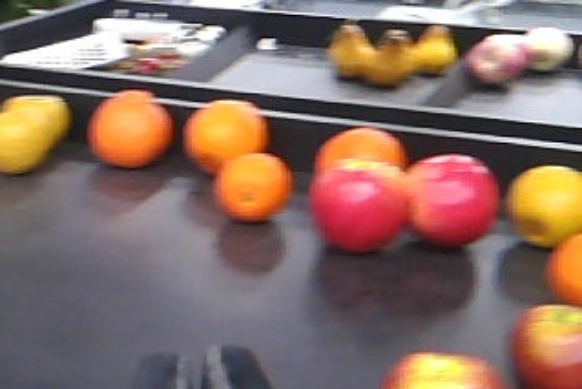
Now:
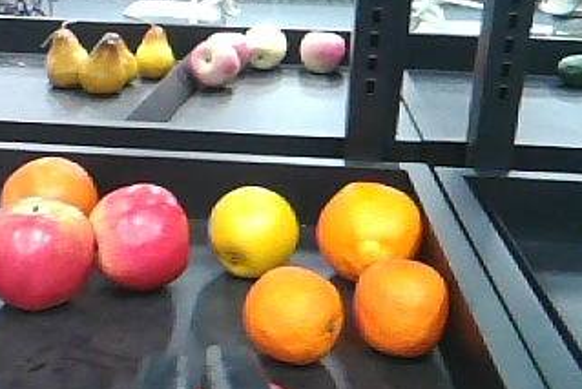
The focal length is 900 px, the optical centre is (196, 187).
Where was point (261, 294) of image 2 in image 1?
[568, 254]
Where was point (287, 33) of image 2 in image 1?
[569, 37]
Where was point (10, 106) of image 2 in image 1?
[304, 90]
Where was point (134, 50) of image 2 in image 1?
[413, 47]
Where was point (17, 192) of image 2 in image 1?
[334, 155]
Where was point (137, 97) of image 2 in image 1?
[417, 90]
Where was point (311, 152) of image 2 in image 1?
out of view
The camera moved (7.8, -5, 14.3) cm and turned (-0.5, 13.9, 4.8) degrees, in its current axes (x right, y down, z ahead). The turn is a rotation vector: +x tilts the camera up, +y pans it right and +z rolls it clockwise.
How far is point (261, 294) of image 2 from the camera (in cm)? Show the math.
Same point in image 1: (568, 254)
Lens distortion: small
With the camera's turn undone = (568, 254) rotated by (0.5, -13.9, -4.8) degrees = (335, 221)
Shift in x = 335 − 261 = 74 px
Pixels from centre = 335 − 196 = 139 px
Depth = (focal length × move right − pixels from centre × move ahead) ÷ shift = (900 × 7.8 − 139 × 14.3) ÷ 74 = (7020 − 1987.7) ÷ 74 = 5032.3 ÷ 74 = 68.0 cm
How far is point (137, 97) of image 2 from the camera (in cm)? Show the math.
Same point in image 1: (417, 90)
Lens distortion: small
With the camera's turn undone = (417, 90) rotated by (0.5, -13.9, -4.8) degrees = (186, 76)
Shift in x = 186 − 137 = 49 px
Pixels from centre = 186 − 196 = -10 px
Depth = (focal length × move right − pixels from centre × move ahead) ÷ shift = (900 × 7.8 − (-10) × 14.3) ÷ 49 = (7020 − (-143)) ÷ 49 = 7163 ÷ 49 = 146.2 cm
